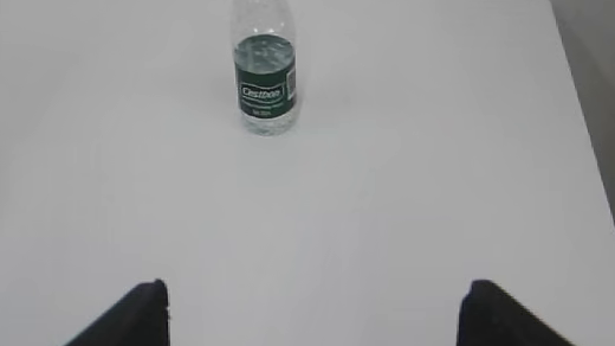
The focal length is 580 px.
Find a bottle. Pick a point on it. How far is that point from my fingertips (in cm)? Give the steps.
Where the fingertips would meet: pixel (309, 301), depth ≈ 12.1 cm
Bottle: pixel (263, 36), depth ≈ 50.1 cm
Forward = object depth - fingertip depth = 50.1 - 12.1 = 38.0 cm
Right of the fingertips ≈ -4.4 cm
Down from the fingertips ≈ -14.9 cm
Straight-line distance = √(forward² + right² + down²) = √(38.0² + (-4.4)² + (-14.9)²) = 41.1 cm
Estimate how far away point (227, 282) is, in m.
0.46
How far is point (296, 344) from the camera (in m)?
0.43
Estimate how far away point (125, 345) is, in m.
0.09
